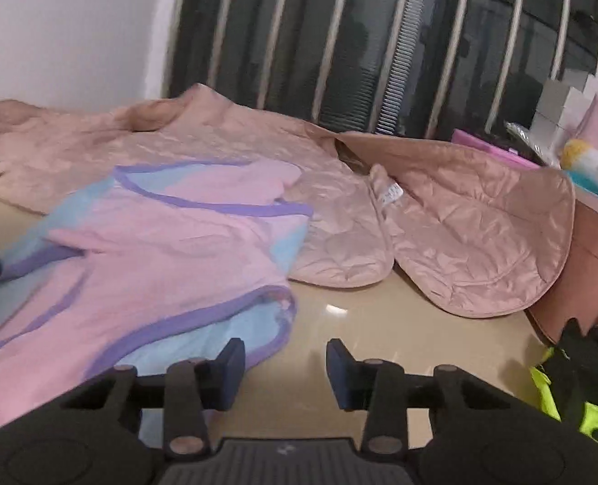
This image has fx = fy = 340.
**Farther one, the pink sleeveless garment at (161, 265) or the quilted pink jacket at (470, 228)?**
the quilted pink jacket

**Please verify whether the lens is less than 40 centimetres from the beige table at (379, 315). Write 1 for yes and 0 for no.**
1

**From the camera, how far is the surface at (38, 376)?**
13.1 centimetres

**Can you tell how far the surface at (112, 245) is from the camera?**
26.0 centimetres

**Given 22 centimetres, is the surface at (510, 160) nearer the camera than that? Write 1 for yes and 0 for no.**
0

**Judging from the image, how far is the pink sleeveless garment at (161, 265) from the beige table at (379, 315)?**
17.8 centimetres

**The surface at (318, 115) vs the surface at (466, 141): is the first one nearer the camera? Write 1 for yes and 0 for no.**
0

